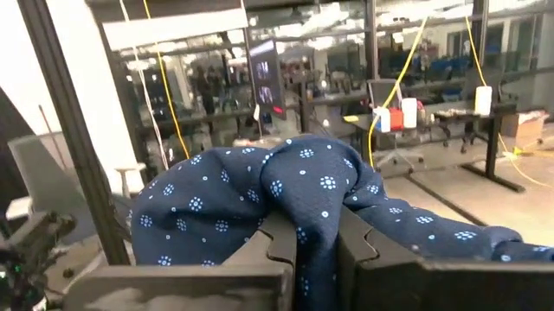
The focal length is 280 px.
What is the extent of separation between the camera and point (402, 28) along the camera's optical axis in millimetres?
3580

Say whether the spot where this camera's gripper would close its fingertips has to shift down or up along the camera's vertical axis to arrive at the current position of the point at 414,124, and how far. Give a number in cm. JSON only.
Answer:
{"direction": "up", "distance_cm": 27.9}

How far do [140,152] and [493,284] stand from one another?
4.298 m

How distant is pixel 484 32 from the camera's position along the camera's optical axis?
3659mm

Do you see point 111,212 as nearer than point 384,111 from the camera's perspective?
Yes

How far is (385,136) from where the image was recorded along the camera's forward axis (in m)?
2.401

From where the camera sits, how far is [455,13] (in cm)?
359.3

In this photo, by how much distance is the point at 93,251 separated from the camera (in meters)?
2.491

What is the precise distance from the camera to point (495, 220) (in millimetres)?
2210

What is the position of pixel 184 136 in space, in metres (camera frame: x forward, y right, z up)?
(3.883, -1.353, 0.258)

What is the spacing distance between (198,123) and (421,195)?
2871 mm

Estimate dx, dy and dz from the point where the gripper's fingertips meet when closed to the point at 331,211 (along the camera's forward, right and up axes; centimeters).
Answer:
(-2.5, 0.4, 0.2)

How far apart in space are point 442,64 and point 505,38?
1.004m

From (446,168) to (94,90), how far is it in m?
4.263

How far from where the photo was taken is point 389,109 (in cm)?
243.0

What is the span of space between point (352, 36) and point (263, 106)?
2.703 meters

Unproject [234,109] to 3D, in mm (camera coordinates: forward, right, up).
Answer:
(3826, -658, 631)

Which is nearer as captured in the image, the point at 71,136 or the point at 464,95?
the point at 71,136

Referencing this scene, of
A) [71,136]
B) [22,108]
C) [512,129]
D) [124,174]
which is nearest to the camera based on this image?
[71,136]

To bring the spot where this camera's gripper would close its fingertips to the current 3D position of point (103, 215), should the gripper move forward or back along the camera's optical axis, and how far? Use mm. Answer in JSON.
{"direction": "forward", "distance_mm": 512}

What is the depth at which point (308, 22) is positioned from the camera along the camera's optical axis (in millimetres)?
3530

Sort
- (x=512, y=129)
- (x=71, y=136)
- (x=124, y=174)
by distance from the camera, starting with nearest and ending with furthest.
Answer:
1. (x=71, y=136)
2. (x=124, y=174)
3. (x=512, y=129)

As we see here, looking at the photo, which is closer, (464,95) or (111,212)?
(111,212)

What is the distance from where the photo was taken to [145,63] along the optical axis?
3.602 m

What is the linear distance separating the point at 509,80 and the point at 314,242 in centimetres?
529.4

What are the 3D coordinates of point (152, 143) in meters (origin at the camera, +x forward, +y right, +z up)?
(3.903, -1.812, 0.163)

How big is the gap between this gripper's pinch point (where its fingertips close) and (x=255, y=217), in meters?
0.022
